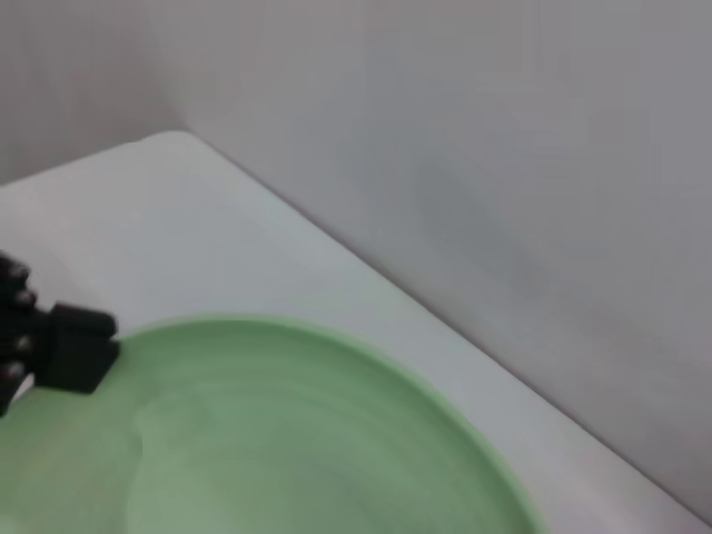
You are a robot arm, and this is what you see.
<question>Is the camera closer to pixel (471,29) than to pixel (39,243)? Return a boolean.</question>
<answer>true</answer>
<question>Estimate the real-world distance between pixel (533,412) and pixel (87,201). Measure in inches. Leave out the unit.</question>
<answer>16.3</answer>
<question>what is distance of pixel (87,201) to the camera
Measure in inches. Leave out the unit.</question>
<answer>23.4</answer>
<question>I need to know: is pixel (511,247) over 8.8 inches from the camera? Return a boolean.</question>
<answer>true</answer>
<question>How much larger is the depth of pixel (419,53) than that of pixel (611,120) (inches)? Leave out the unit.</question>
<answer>2.9</answer>
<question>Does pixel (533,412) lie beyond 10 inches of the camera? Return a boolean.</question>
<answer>true</answer>
